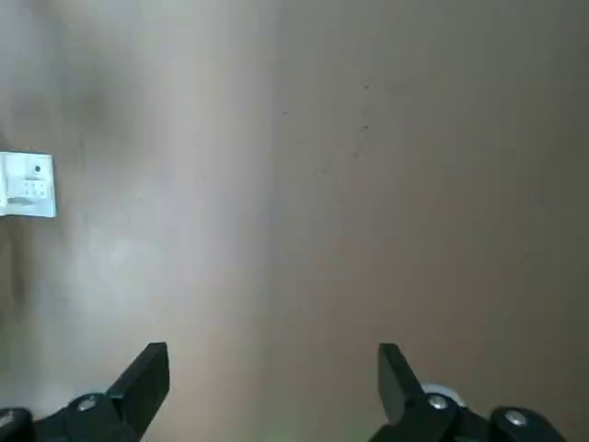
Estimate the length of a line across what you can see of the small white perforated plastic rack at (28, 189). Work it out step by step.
True size ~ 9.8 cm
Edge pixels: (28, 153), (28, 215)
Size in the image = 215 - 153 = 62 px
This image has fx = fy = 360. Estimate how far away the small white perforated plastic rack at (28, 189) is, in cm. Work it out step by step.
Depth = focal length * true size / size in the image = 360 * 9.8 / 62 = 56.9 cm
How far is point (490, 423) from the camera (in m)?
0.094
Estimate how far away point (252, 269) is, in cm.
57.8
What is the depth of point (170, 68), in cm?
52.5
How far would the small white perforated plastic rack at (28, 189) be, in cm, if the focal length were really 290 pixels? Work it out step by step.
Depth = focal length * true size / size in the image = 290 * 9.8 / 62 = 45.8 cm
